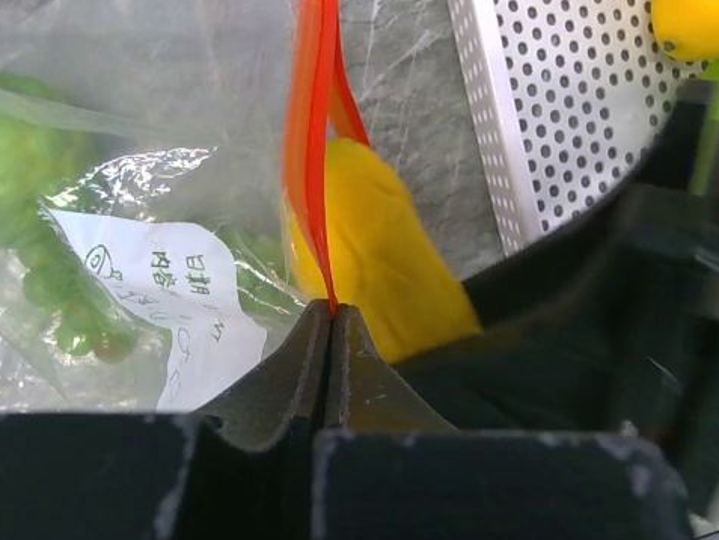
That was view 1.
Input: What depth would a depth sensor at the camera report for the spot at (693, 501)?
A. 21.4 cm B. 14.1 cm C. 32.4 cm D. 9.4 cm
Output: B
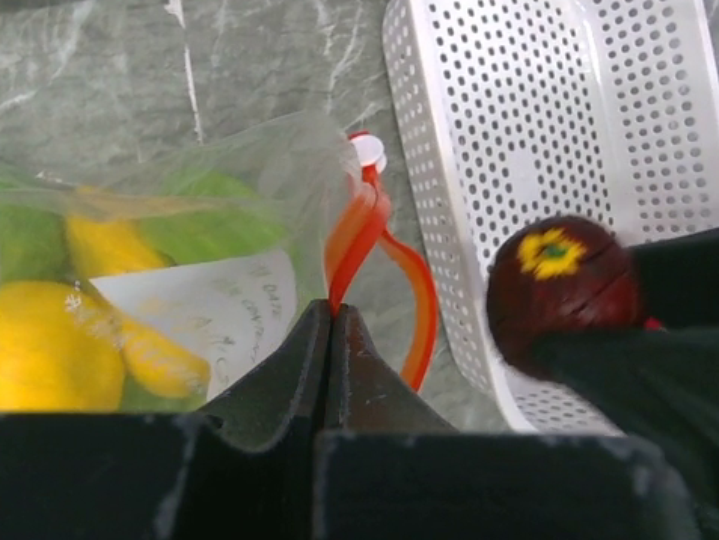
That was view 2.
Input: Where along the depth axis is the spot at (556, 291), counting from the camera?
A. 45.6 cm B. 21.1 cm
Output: B
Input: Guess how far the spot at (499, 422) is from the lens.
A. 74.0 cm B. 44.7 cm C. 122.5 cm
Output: B
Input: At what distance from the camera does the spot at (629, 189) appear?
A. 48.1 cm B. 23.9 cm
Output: A
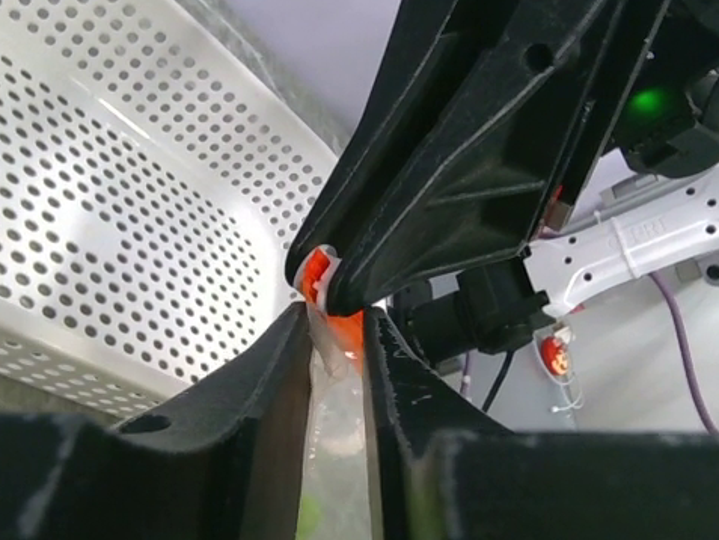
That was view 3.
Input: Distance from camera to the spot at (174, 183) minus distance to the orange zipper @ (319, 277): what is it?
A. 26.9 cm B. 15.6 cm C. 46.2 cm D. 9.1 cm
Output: A
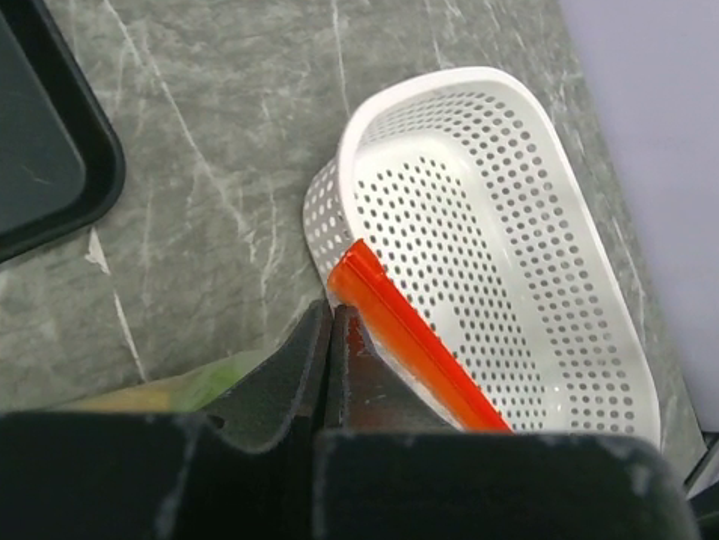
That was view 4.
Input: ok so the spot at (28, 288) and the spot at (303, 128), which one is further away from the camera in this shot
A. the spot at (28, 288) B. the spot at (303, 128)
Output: B
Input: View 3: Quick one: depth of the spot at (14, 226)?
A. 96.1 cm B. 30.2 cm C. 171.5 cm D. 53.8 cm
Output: B
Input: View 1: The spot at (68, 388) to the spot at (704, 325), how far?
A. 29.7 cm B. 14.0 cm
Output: A
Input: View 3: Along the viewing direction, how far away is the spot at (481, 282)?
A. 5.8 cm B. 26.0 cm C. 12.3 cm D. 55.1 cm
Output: D
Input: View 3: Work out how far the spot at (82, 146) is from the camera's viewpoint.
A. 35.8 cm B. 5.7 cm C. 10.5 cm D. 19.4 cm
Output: A
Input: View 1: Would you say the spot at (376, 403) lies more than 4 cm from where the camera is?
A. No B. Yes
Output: B
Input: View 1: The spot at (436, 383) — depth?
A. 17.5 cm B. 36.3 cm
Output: A
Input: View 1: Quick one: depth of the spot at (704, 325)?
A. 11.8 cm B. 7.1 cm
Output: A
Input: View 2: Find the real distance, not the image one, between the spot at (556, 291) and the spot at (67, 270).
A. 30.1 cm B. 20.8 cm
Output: B
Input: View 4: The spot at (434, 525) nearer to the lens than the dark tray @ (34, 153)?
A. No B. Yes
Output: B
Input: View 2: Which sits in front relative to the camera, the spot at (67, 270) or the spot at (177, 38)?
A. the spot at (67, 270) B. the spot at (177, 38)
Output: A
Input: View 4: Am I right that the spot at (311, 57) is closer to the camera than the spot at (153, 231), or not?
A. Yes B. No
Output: B
